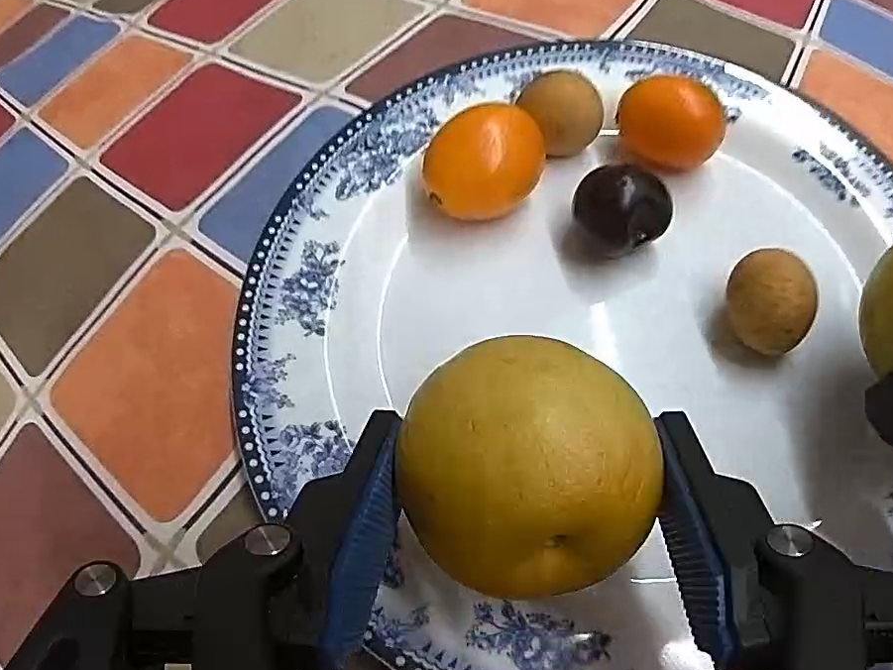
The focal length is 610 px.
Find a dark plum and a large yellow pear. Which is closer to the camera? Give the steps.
Dark plum: pixel (621, 210), depth ≈ 16.0 cm
Large yellow pear: pixel (530, 466), depth ≈ 8.6 cm
Comparison: 8.6 < 16.0
Answer: large yellow pear
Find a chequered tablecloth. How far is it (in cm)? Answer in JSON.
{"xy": [168, 94], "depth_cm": 21.9}
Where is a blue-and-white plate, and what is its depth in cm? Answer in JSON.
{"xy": [297, 282], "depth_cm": 15.6}
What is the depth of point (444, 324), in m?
0.159
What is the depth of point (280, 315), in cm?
14.9
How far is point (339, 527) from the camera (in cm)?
7.7
